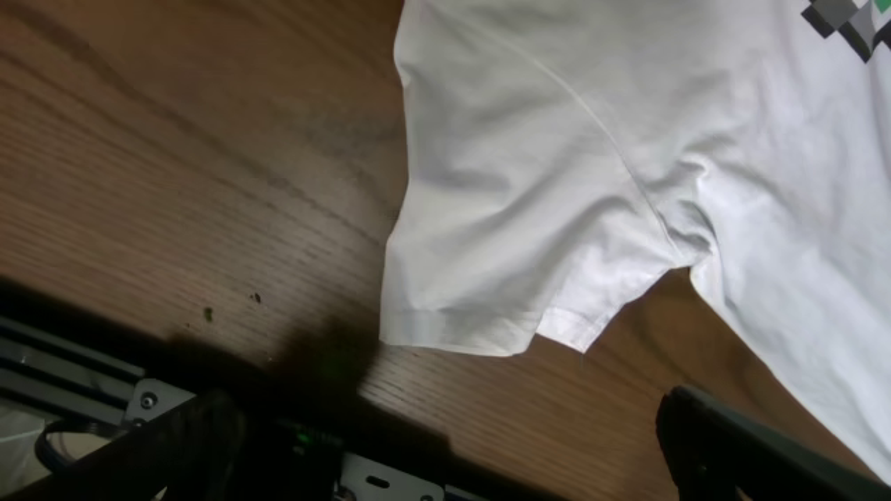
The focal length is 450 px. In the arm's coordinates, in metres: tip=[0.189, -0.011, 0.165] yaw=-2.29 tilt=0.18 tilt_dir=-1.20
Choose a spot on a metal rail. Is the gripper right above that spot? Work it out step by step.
Metal rail: at (84, 383)
Going straight down, the gripper lands at: (424, 218)
Offset right in the image ≈ -0.209 m
Offset up in the image ≈ -0.100 m
Image right, in the arm's axes = (cos(yaw), sin(yaw)) = (cos(-2.29), sin(-2.29)) = (-0.659, -0.752)
Image up, in the arm's axes = (-sin(yaw), cos(yaw)) = (0.752, -0.659)
Move = offset right × image right + offset up × image up = -0.209 × (-0.659, -0.752) + (-0.100) × (0.752, -0.659) = (0.063, 0.223) m
New position = tip + move = (0.189, -0.011) + (0.063, 0.223) = (0.252, 0.212) m
Length of the move = √(0.063² + 0.223²) = 0.232 m
Lined up (within 0.02 m)? 0.232 ≥ 0.02, so no
